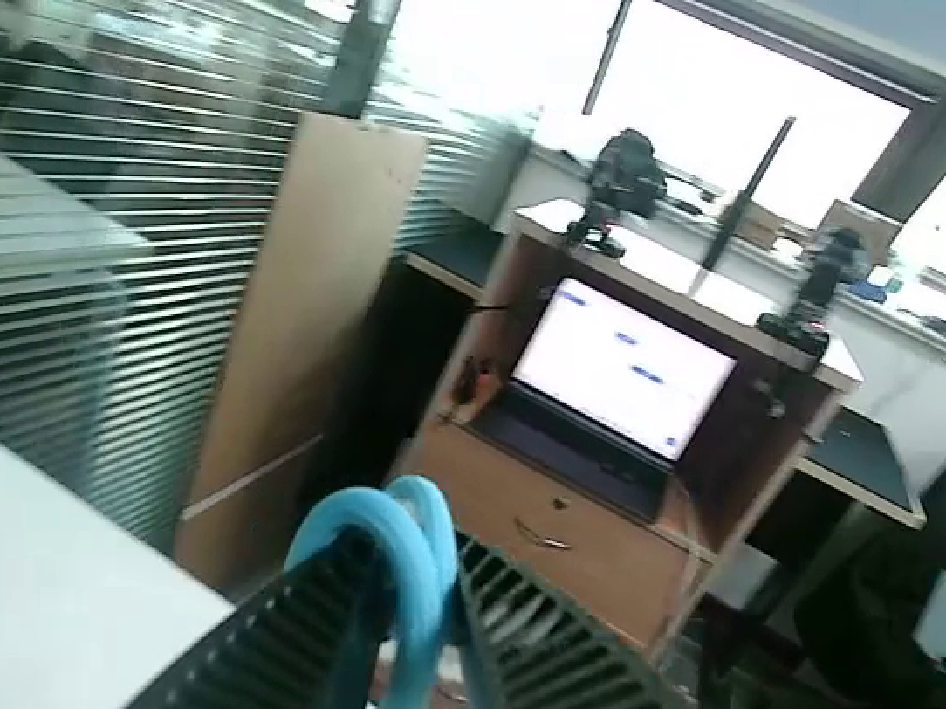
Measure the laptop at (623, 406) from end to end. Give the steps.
Physical span ≈ 33.7 cm
Endpoints: (523, 355), (689, 441)
Span in the image = √((689 − 523)² + (441 − 355)²) = 187 px
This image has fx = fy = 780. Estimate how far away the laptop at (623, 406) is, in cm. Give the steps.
Distance = focal length × physical span / span in the image = 780 × 33.7 / 187 = 140.6 cm
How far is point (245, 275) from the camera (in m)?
1.208
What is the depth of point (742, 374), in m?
1.348
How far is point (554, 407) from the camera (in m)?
1.473
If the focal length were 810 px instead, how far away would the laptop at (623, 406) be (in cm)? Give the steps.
Distance = focal length × physical span / span in the image = 810 × 33.7 / 187 = 146.0 cm
